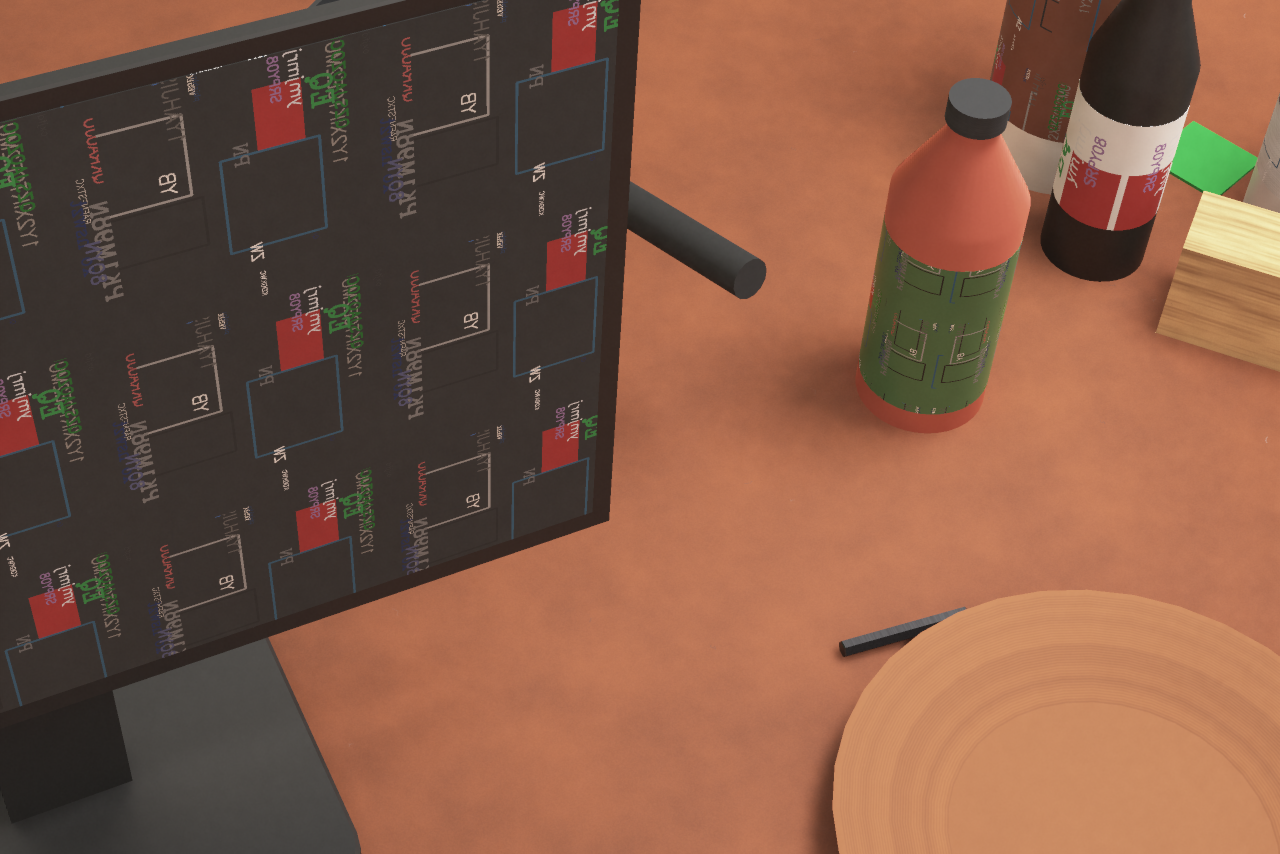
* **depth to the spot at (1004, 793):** 1019 mm
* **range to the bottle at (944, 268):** 1083 mm
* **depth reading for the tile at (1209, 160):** 1329 mm
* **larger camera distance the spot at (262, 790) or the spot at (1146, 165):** the spot at (1146, 165)
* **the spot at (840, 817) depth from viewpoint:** 987 mm
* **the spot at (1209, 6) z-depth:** 1435 mm
